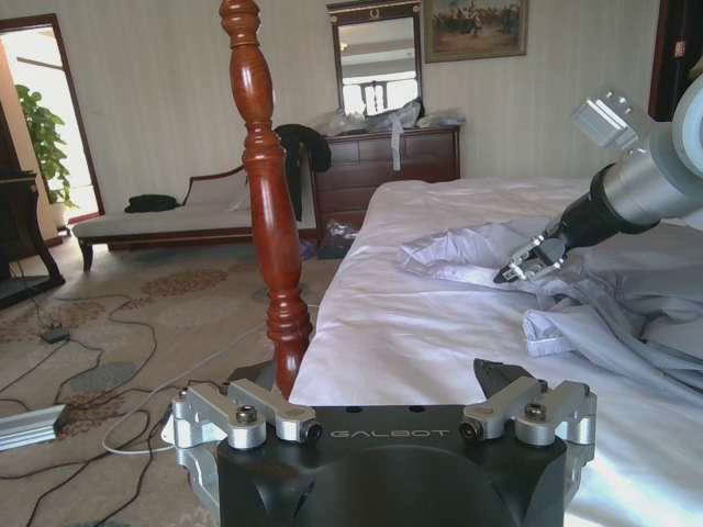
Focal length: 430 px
What's the distance to the spot at (668,484) from the camera position?
The photo places the spot at (668,484) at a depth of 0.28m.
Say the depth of the spot at (113,65).
From the viewpoint of this photo, the spot at (113,65) is 3.82m away.
How far from the camera would you say the spot at (464,75) is?
Looking through the camera, the spot at (464,75) is about 3.58m away.
Along the camera's optical axis, how much farther is the spot at (354,337) than the spot at (627,411)?
The distance from the camera to the spot at (354,337) minus the distance to the spot at (627,411) comes out to 0.13m.
What distance separates the spot at (399,139) from the camera?
The spot at (399,139) is at a depth of 3.27m.
distance camera the spot at (509,110)
The range from the camera to the spot at (509,110) is 3.63m.
How far is the spot at (113,65) located from the spot at (509,110)?
The Euclidean distance from the spot at (113,65) to the spot at (509,110) measures 3.48m.
